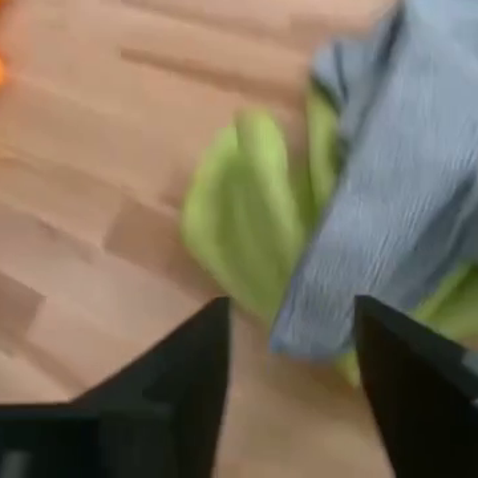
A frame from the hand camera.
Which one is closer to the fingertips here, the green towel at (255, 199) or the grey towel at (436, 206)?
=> grey towel
